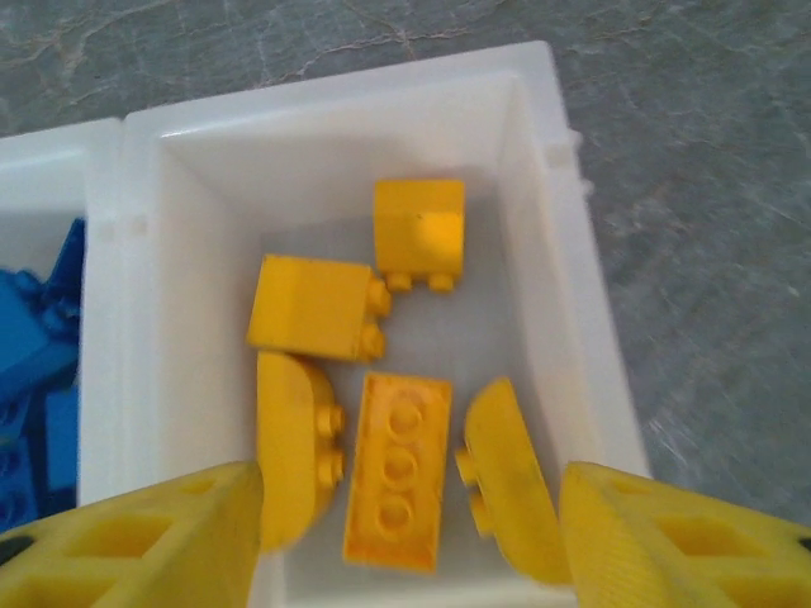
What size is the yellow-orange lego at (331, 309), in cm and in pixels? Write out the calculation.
Physical size ≈ 4.4 cm
Edges: (255, 298), (380, 316)
Size in the image = √((380 - 255)² + (316 - 298)²) = 126 px
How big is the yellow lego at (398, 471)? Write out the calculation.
Physical size ≈ 6.3 cm
Edges: (388, 567), (409, 378)
Size in the image = √((409 - 388)² + (567 - 378)²) = 190 px
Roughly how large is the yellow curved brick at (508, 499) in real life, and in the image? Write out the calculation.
Physical size ≈ 5.5 cm
Edges: (475, 398), (535, 579)
Size in the image = √((535 - 475)² + (579 - 398)²) = 191 px
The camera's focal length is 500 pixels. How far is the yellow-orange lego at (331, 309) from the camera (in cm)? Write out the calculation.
Depth = focal length · physical size / size in the image = 500 · 4.4 / 126 = 17.5 cm
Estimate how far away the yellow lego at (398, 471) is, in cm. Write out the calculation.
Depth = focal length · physical size / size in the image = 500 · 6.3 / 190 = 16.6 cm
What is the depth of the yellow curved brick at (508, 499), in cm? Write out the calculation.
Depth = focal length · physical size / size in the image = 500 · 5.5 / 191 = 14.4 cm
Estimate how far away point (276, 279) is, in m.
0.171
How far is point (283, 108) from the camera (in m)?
0.135
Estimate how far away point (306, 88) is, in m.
0.135
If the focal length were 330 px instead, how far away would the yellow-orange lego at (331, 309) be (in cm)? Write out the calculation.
Depth = focal length · physical size / size in the image = 330 · 4.4 / 126 = 11.5 cm
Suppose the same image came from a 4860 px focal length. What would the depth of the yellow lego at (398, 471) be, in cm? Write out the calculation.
Depth = focal length · physical size / size in the image = 4860 · 6.3 / 190 = 161.1 cm
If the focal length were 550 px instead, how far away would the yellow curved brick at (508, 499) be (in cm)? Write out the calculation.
Depth = focal length · physical size / size in the image = 550 · 5.5 / 191 = 15.8 cm
